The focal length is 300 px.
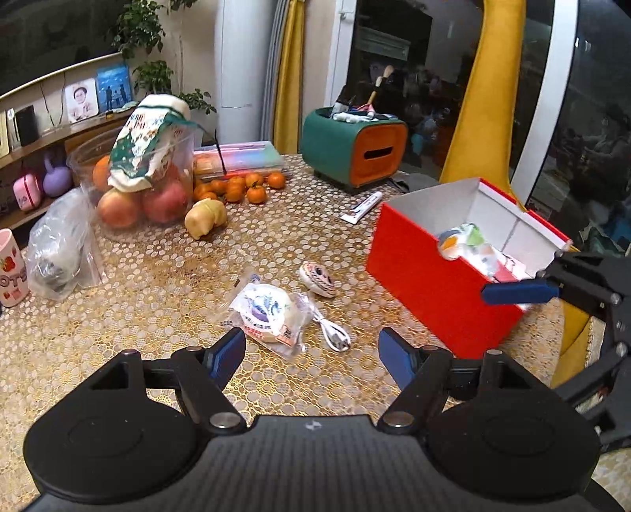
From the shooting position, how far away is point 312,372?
0.937ft

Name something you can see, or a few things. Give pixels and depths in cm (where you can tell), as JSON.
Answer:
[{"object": "tube", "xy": [363, 207], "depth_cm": 52.1}, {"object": "plastic bag", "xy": [63, 244], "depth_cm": 29.8}, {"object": "green-orange organiser", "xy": [355, 152], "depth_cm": 50.3}, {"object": "white cable", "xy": [334, 333]}, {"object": "gold patterned table", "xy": [158, 284], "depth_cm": 35.4}, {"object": "wrapped bun packet", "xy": [268, 311], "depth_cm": 29.1}]

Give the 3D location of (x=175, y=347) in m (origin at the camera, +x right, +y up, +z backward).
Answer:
(-0.149, -0.093, -0.288)

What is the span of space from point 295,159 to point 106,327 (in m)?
0.563

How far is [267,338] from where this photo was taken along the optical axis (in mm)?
283

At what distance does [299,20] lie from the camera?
3.829 feet

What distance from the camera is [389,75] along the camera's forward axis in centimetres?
56.0

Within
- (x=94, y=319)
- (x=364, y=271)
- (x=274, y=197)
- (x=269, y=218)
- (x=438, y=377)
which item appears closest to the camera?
(x=438, y=377)

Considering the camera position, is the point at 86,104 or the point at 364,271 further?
the point at 86,104

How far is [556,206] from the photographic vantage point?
3.801 feet

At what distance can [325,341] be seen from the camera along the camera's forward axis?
0.316 metres

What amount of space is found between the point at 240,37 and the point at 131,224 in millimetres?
1374

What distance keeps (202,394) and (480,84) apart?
0.763m

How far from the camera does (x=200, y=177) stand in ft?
1.689

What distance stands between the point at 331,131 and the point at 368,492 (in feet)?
1.814

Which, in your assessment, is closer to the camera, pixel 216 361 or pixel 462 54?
pixel 216 361

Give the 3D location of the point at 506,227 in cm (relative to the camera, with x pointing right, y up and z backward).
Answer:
(35.1, 6.4, -45.3)

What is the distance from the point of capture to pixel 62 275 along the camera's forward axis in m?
0.299
